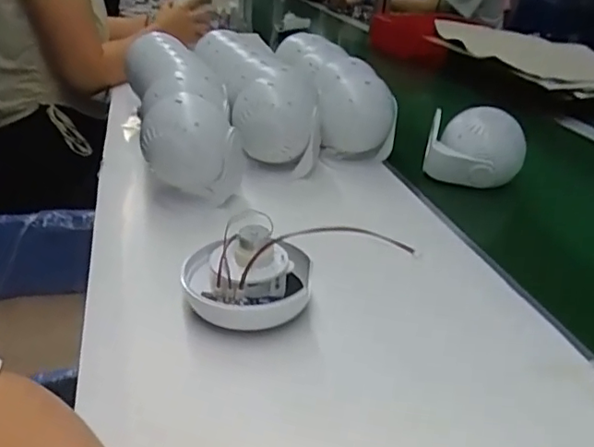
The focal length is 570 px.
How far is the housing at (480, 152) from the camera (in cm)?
76.4
